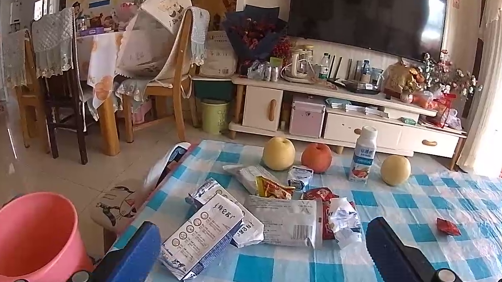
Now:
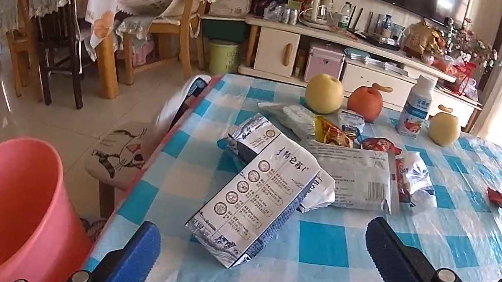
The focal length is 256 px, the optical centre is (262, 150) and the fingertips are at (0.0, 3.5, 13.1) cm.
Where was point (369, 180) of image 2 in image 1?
[295, 223]
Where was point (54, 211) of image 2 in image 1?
[69, 248]
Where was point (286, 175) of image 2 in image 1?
[218, 221]
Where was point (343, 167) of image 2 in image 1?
[274, 215]
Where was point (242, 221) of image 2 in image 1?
[189, 250]
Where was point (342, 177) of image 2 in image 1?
[272, 221]
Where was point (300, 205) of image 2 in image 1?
[233, 242]
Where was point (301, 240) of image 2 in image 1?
[237, 267]
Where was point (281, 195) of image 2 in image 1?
[214, 234]
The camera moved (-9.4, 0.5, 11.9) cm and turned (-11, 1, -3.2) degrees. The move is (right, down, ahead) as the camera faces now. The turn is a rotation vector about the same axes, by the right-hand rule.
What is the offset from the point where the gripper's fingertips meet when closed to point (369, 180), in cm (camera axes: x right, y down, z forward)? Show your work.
Match in image 1: (295, 223)
Lens distortion: too large to triangulate
Depth ≈ 30.5 cm
Right of the camera ≈ 13.6 cm
Down from the camera ≈ 3.8 cm
From the fingertips = (right, down, depth) − fingertips = (13.6, 3.8, 30.5) − (0.0, 3.5, 13.1) = (13.6, 0.3, 17.4) cm
Would closing now pinch that exact spot? no
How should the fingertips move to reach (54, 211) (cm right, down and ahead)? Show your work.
Match in image 1: (69, 248)
Lens distortion: too large to triangulate
Depth ≈ 18.3 cm
Right of the camera ≈ -20.3 cm
Down from the camera ≈ 6.0 cm
From the fingertips = (right, down, depth) − fingertips = (-20.3, 6.0, 18.3) − (0.0, 3.5, 13.1) = (-20.3, 2.5, 5.2) cm
Would closing now pinch that exact spot? no
